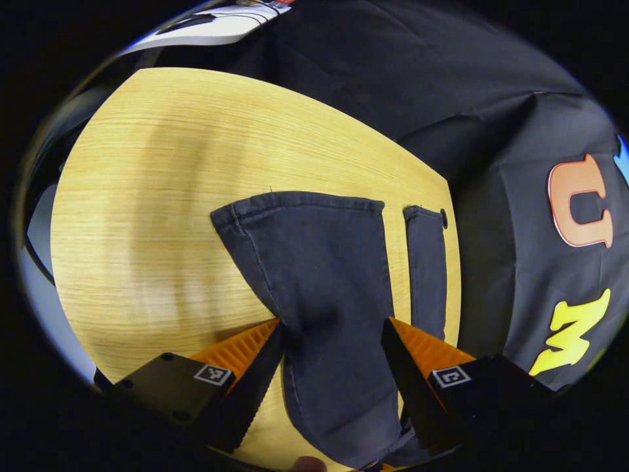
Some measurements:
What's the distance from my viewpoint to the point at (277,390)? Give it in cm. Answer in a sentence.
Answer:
From the lens, the point at (277,390) is about 12.8cm away.
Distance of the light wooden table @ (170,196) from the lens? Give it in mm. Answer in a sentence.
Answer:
The light wooden table @ (170,196) sits 110mm from the camera.
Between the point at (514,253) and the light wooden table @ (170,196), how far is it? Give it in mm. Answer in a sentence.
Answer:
The actual distance between the light wooden table @ (170,196) and the point at (514,253) is close to 725mm.
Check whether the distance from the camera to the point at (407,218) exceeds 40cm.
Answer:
No
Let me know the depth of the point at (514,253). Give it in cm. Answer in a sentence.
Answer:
In this image, the depth of the point at (514,253) is roughly 39.4cm.
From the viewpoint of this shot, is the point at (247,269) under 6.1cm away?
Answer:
No
